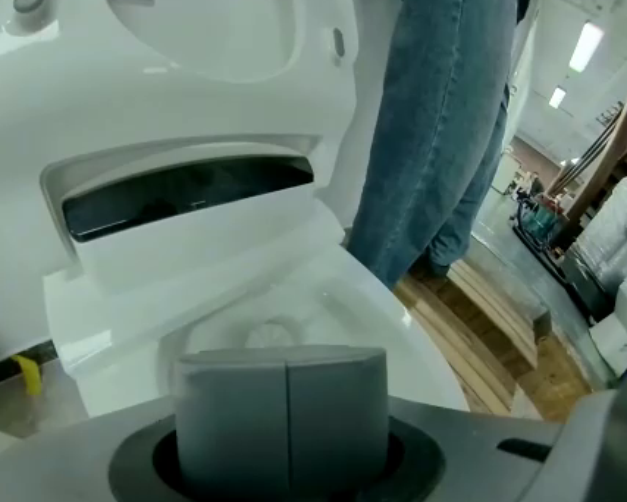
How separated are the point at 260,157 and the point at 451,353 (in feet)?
2.749

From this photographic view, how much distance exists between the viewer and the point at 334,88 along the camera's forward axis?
0.823ft

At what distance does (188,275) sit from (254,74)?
204mm

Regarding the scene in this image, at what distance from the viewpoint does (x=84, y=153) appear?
9.9cm

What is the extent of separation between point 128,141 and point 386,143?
404mm

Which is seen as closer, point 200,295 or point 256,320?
point 200,295

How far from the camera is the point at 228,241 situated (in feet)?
0.738

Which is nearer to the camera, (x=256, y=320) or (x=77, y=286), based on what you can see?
(x=77, y=286)

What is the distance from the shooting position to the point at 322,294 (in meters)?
0.359

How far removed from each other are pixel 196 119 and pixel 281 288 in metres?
0.283

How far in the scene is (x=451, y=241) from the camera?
75.2 cm

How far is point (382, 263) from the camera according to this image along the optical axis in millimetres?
543

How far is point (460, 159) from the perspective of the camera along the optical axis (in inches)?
14.88

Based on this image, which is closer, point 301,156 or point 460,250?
point 301,156

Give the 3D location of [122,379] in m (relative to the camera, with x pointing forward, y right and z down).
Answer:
(0.132, -0.167, 0.114)

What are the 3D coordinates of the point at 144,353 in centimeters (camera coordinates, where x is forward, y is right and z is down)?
(15.7, -15.7, 9.5)

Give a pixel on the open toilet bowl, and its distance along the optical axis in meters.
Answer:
[376,304], 0.318 meters

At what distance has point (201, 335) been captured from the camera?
0.291 metres
